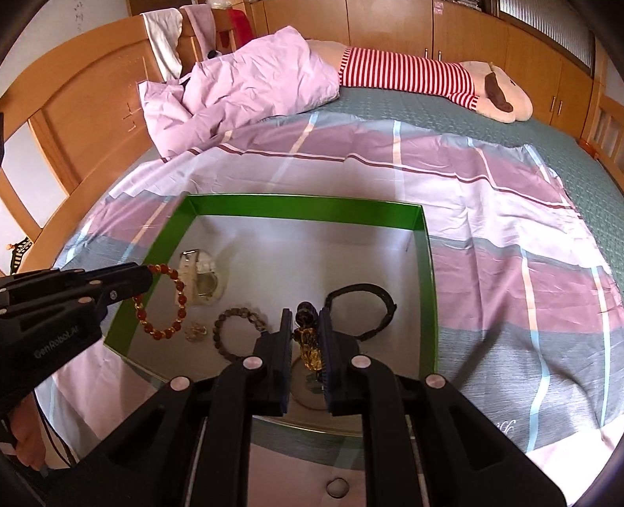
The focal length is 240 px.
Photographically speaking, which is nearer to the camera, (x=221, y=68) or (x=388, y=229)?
(x=388, y=229)

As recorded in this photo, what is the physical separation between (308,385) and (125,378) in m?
0.21

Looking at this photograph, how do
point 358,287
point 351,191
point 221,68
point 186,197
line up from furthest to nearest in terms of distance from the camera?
1. point 221,68
2. point 351,191
3. point 186,197
4. point 358,287

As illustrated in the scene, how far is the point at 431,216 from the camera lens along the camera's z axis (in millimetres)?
308

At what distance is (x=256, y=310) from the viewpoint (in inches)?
9.69

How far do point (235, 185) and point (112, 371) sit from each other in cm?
35.0

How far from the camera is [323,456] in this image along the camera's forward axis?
15.2 centimetres

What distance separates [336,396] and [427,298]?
14.1 cm

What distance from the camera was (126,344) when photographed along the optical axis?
18.3cm

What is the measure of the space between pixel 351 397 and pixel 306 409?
150mm

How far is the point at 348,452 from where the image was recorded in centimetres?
15.2

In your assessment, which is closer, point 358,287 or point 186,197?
point 358,287

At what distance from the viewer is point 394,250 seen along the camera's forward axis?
0.898 feet

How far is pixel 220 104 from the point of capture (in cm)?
49.2

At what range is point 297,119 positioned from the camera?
1.691 feet

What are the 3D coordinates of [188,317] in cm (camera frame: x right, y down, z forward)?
(-14.1, 7.3, 24.5)

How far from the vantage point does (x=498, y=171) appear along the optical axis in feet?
1.21

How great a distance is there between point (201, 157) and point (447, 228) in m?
0.48

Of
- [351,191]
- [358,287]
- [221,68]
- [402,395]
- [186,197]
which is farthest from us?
[221,68]

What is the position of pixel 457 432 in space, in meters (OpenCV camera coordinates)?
(0.038, 0.046, 0.041)

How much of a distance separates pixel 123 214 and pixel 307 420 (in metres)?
0.49

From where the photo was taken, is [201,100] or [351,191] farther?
[201,100]

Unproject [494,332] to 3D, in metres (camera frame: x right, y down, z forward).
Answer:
(0.190, 0.082, 0.190)
